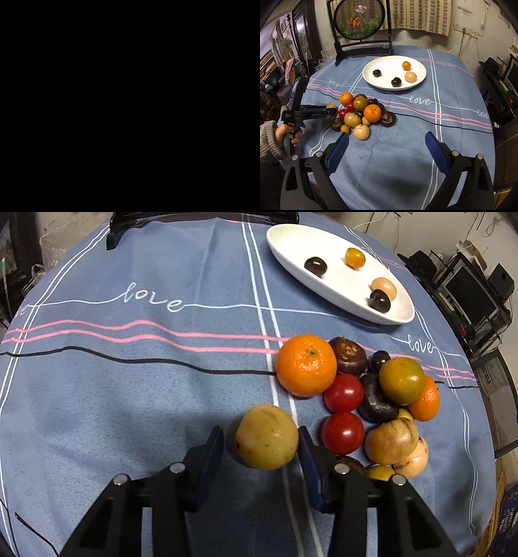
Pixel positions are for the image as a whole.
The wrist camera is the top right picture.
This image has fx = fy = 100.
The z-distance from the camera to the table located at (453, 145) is 0.192 m.
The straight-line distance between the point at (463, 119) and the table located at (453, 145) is 0.093 m.
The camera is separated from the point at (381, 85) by 0.354 m.
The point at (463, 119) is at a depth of 0.230 m.
